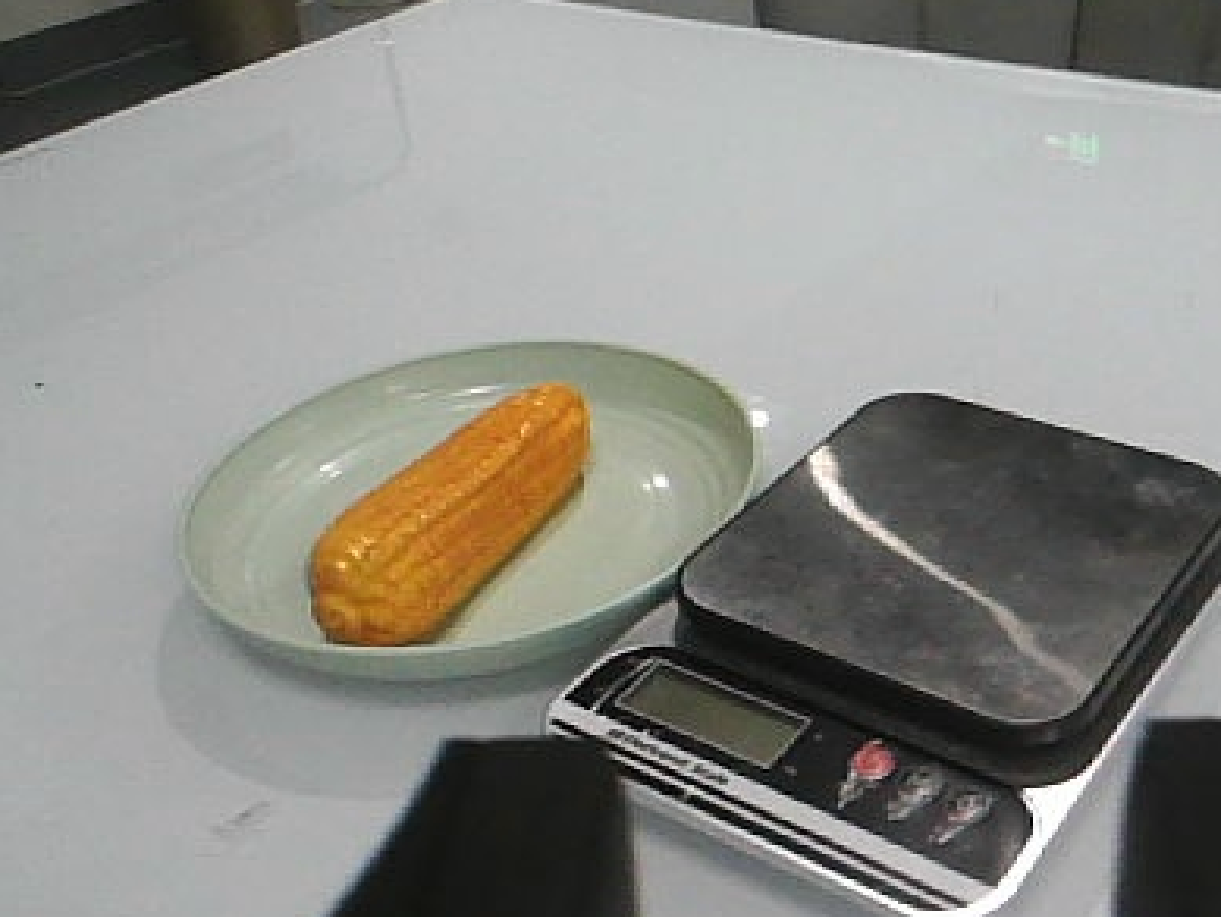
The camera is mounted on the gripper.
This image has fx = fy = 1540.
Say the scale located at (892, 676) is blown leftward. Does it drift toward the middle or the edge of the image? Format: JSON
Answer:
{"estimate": "the middle"}
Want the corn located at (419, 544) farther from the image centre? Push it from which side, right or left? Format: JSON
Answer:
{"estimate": "right"}
